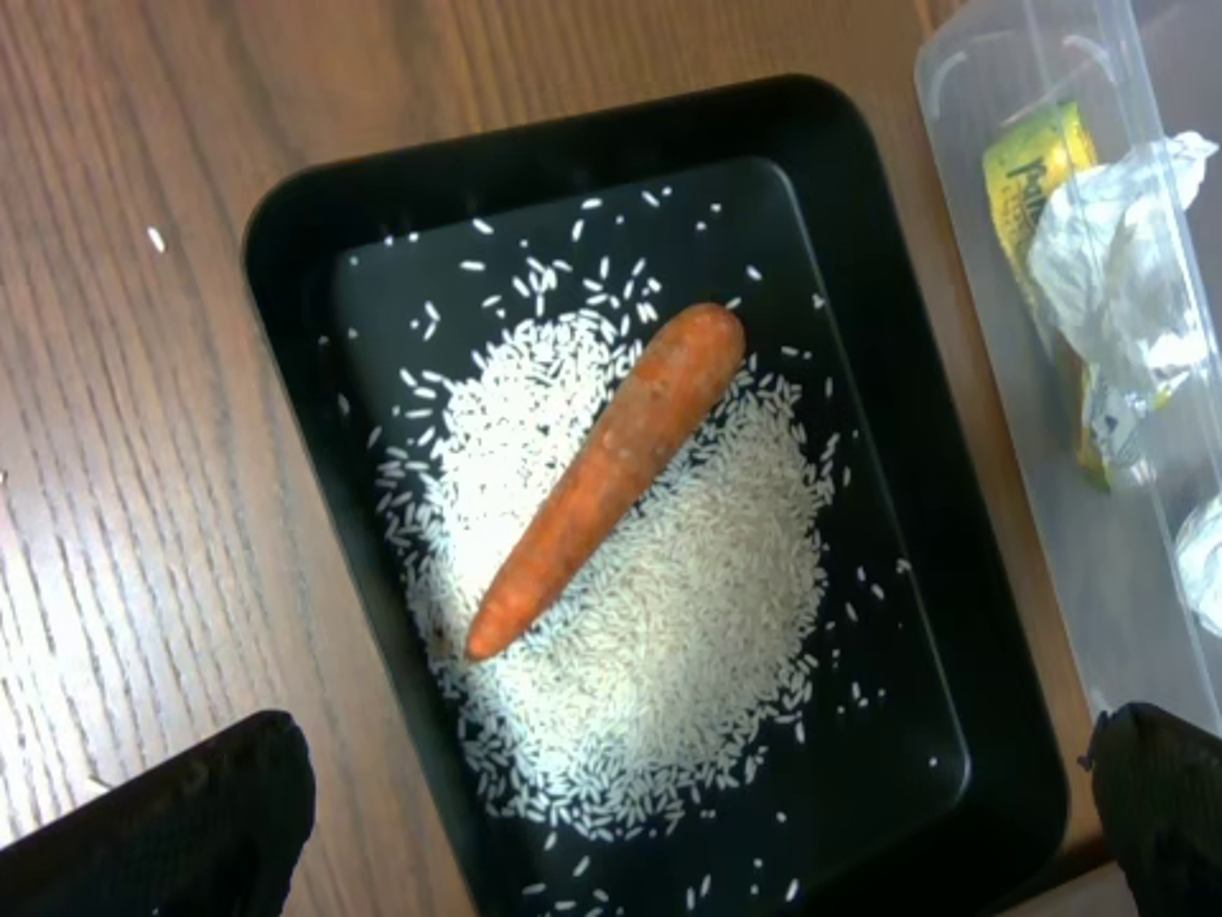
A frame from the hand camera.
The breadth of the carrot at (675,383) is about 2.1cm.
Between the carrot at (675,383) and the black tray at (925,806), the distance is 18.3cm.
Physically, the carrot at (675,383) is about 12.9cm in length.
